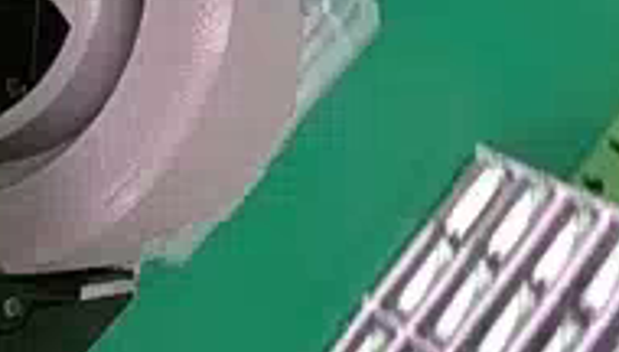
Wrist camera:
The front-to-back separation from point (395, 210) back to point (597, 161) is 13 centimeters.
Point (500, 30) sits 56 centimeters from the camera.
Point (415, 141) lies at roughly 55 centimeters from the camera.
The camera depth at point (601, 226) is 49 centimeters.
The actual distance between point (451, 327) and point (395, 210) is close to 10 centimeters.
The actual distance between point (601, 226) and point (415, 141) is close to 16 centimeters.
The camera is separated from point (575, 317) by 47 centimeters.
The depth of point (451, 327) is 52 centimeters.
